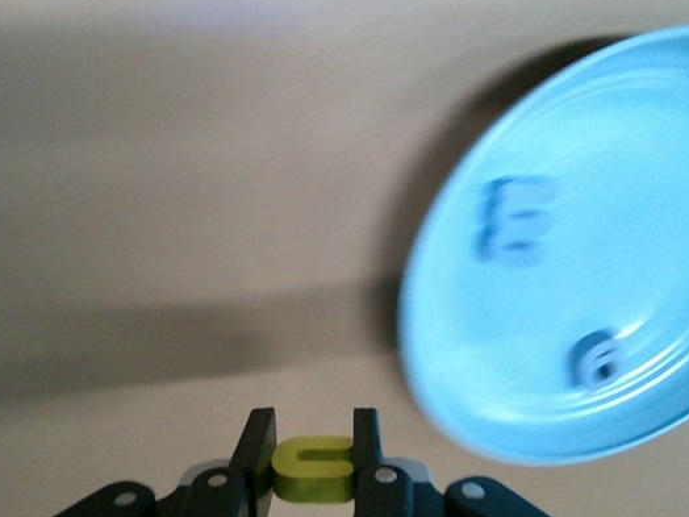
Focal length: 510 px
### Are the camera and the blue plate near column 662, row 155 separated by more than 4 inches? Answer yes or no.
yes

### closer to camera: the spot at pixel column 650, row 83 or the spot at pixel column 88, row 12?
the spot at pixel column 88, row 12

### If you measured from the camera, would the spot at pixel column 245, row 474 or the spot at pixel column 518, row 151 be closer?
the spot at pixel column 245, row 474

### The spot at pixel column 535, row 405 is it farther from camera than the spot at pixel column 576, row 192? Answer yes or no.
yes

